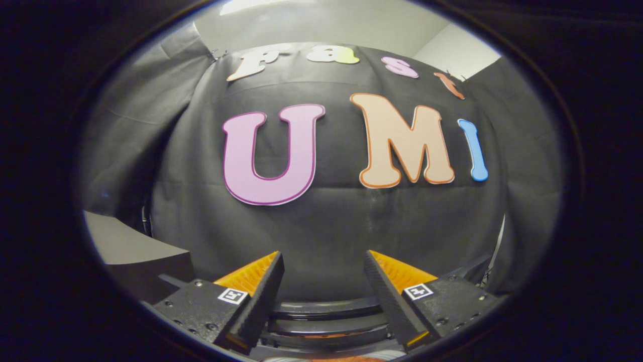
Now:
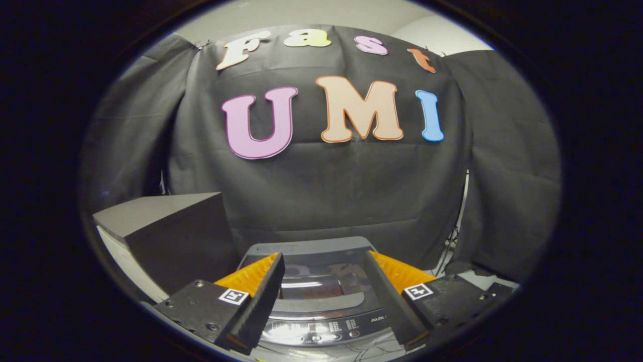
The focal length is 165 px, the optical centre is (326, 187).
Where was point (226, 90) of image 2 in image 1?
[232, 106]
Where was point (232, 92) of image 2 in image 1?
[239, 108]
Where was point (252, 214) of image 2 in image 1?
hidden
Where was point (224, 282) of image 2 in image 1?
on the gripper
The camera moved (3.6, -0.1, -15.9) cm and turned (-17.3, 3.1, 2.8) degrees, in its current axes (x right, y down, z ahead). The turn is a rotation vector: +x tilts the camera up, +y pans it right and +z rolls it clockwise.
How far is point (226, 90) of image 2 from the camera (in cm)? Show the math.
Match in image 1: (232, 106)
Lens distortion: too large to triangulate
Depth: about 48.0 cm
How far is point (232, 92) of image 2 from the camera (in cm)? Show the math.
Match in image 1: (239, 108)
Lens distortion: too large to triangulate
Depth: about 48.6 cm
